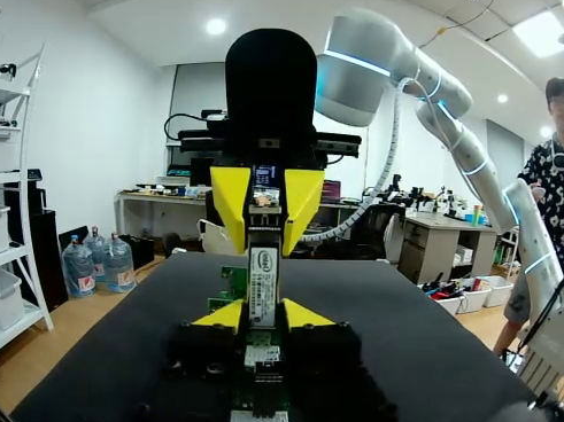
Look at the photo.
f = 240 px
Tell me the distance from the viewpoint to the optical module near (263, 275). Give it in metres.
~0.115 m.
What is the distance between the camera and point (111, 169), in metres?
~2.190 m.
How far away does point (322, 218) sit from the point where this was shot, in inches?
~114.7 in.
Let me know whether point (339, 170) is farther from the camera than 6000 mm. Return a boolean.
False
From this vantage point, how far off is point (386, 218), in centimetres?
~205.0 cm.
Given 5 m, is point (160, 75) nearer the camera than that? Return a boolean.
True
